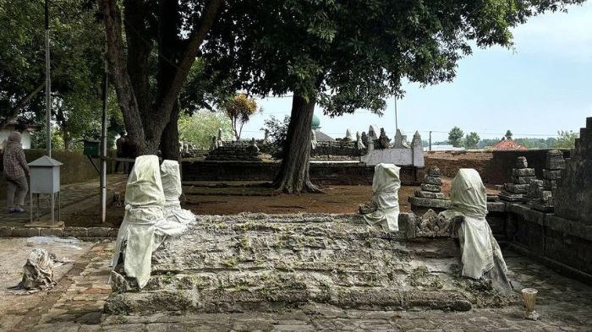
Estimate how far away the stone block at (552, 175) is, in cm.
802.0
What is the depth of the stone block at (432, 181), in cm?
955.5
